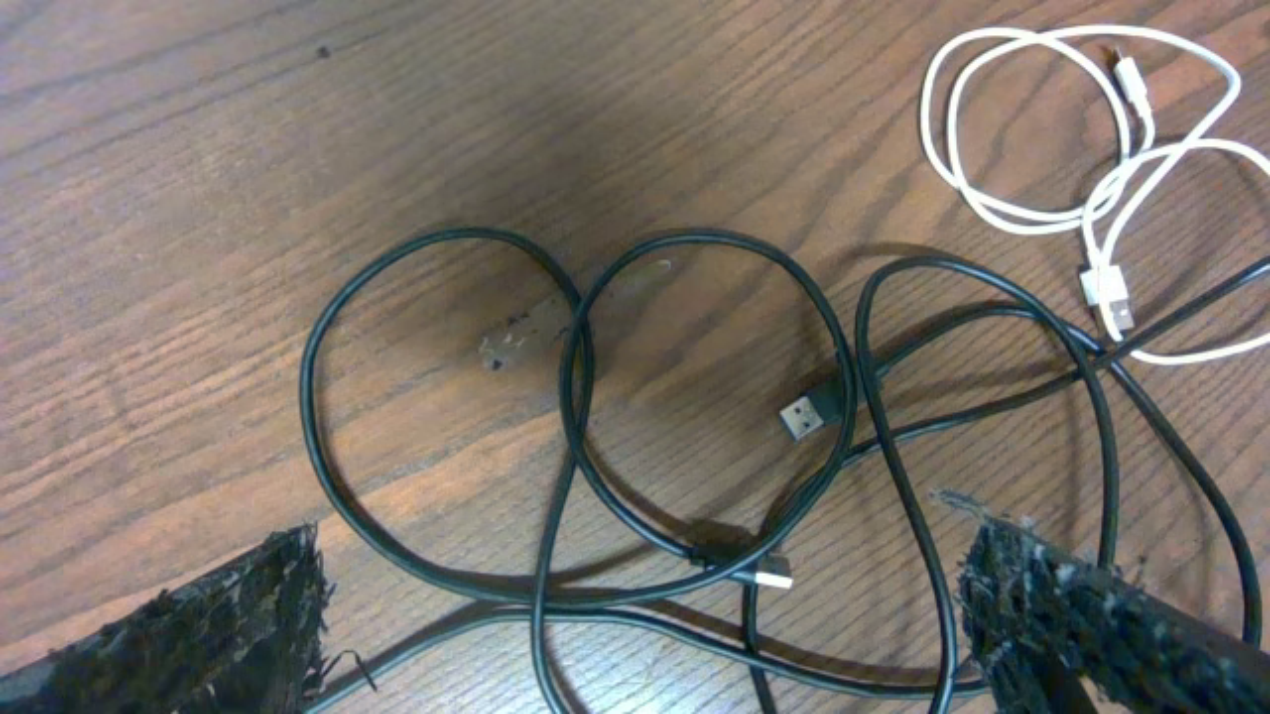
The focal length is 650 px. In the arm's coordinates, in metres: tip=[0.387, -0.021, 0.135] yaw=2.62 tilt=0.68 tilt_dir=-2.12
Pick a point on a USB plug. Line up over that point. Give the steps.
USB plug: at (798, 419)
Going straight down, the gripper lands at: (622, 547)
Error right in the image ≈ 0.065 m
Error up in the image ≈ 0.047 m
Image right, in the arm's axes = (cos(yaw), sin(yaw)) = (cos(2.62), sin(2.62)) = (-0.867, 0.498)
Image up, in the arm's axes = (-sin(yaw), cos(yaw)) = (-0.498, -0.867)
Move = error right × image right + error up × image up = 0.065 × (-0.867, 0.498) + 0.047 × (-0.498, -0.867) = (-0.080, -0.008) m
Target = tip + move = (0.387, -0.021) + (-0.080, -0.008) = (0.307, -0.029) m
Distance to move = √((-0.080)² + (-0.008)²) = 0.080 m
Lined up before the move (within 0.02 m)? 0.080 ≥ 0.02, so no
